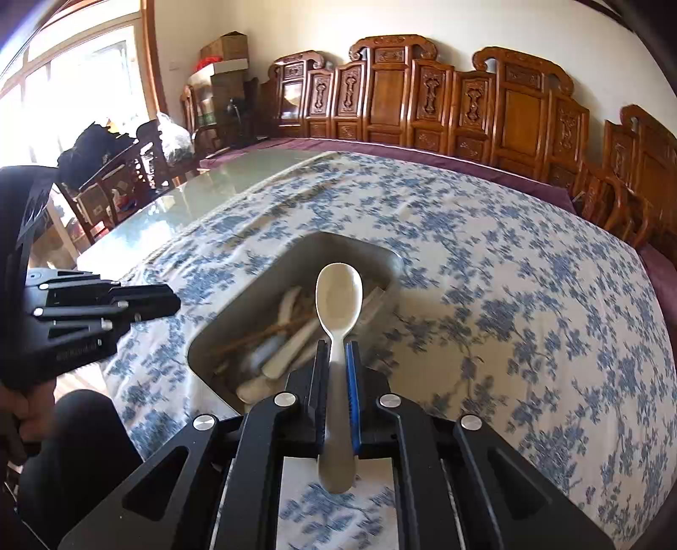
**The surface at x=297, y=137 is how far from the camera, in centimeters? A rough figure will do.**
roughly 155 centimeters

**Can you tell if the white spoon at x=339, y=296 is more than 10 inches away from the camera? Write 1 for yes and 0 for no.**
0

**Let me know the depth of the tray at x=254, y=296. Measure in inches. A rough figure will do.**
roughly 10 inches

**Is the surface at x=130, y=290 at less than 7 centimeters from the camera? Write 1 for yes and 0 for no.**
0

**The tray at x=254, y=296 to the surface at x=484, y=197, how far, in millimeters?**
roughly 500 millimeters

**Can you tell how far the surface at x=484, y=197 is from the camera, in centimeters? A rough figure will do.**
roughly 48 centimeters

